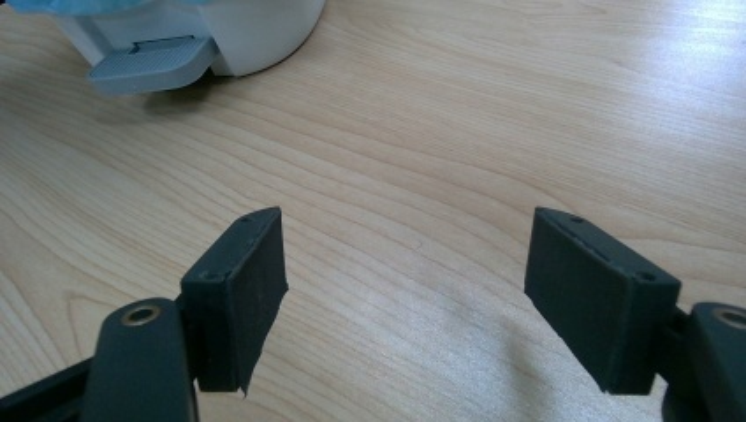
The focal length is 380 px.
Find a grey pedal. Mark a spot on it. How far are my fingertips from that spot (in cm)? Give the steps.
Where the fingertips would meet: at (402, 233), depth ≈ 11.2 cm
Grey pedal: at (162, 65), depth ≈ 20.5 cm
Ahead = object depth - fingertip depth = 20.5 - 11.2 = 9.3 cm
Right of the fingertips ≈ -12.2 cm
Down from the fingertips ≈ -8.5 cm
Total distance = √(ahead² + right² + down²) = √(9.3² + (-12.2)² + (-8.5)²) = 17.5 cm
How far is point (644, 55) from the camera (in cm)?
19.5
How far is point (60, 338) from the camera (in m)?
0.147
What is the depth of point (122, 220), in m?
0.182
